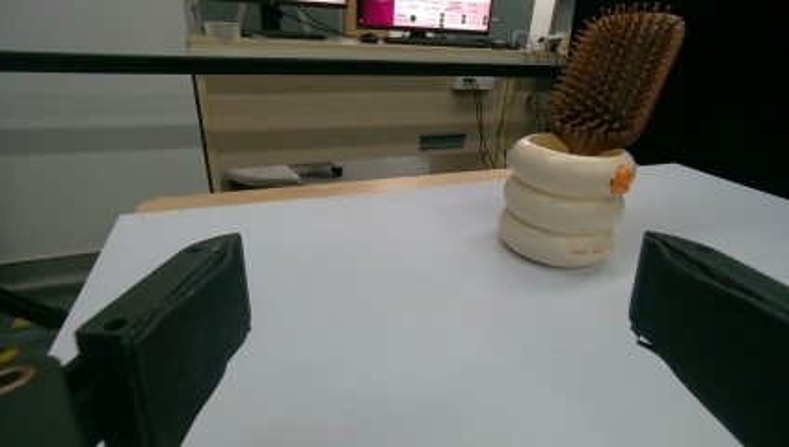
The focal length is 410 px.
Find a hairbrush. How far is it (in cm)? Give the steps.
Location: (628, 41)
Endpoints: (569, 58), (657, 96)
Apparent size = √((657 - 569)² + (96 - 58)²) = 96 px
Physical size ≈ 8.3 cm
Distance from the camera = focal length · physical size / apparent size = 410 · 8.3 / 96 = 35.4 cm
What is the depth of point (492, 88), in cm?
164.5
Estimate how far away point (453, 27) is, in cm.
178.5
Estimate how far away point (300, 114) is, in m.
1.431
